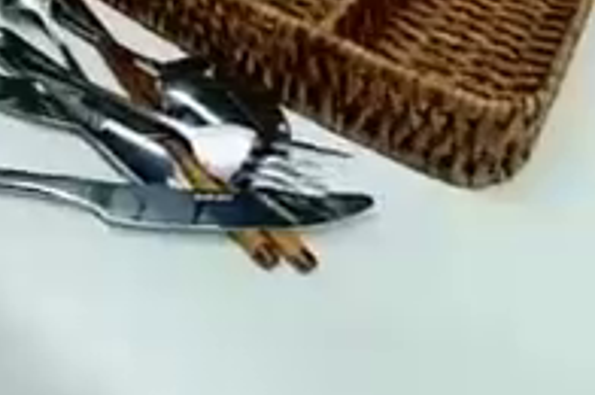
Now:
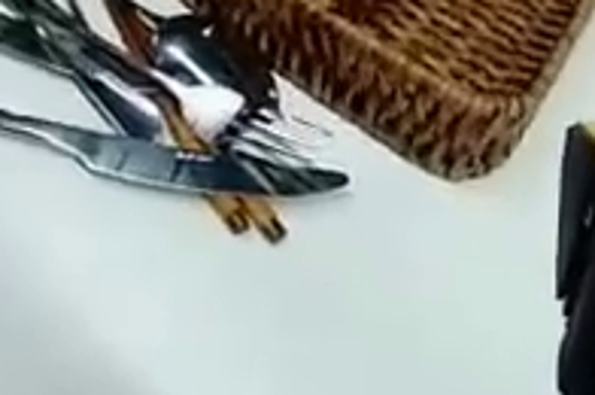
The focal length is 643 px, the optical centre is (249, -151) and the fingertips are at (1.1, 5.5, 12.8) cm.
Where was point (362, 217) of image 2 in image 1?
[389, 236]
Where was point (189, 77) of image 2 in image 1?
[197, 119]
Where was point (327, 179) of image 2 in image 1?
[350, 204]
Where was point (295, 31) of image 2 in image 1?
[301, 60]
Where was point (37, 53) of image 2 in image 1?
[38, 109]
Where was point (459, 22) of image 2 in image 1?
[459, 37]
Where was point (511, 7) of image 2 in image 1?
[507, 17]
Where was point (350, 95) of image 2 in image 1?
[362, 119]
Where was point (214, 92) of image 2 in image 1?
[224, 131]
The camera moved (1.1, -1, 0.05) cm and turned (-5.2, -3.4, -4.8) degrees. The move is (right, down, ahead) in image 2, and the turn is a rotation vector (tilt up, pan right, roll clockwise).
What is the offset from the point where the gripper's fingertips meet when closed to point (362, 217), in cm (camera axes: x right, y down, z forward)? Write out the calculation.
Match in image 1: (389, 236)
Lens distortion: too large to triangulate
Depth ≈ 22.9 cm
Right of the camera ≈ 4.6 cm
Down from the camera ≈ 15.0 cm
Offset = (right, down, depth) - fingertips = (4.6, 15.0, 22.9) - (1.1, 5.5, 12.8) = (3.5, 9.5, 10.1) cm
Between the fingers? no
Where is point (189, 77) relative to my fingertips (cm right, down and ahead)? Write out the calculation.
Match in image 1: (197, 119)
Lens distortion: too large to triangulate
Depth ≈ 28.2 cm
Right of the camera ≈ -2.8 cm
Down from the camera ≈ 10.5 cm
Offset = (right, down, depth) - fingertips = (-2.8, 10.5, 28.2) - (1.1, 5.5, 12.8) = (-3.9, 5.0, 15.4) cm
Between the fingers? no
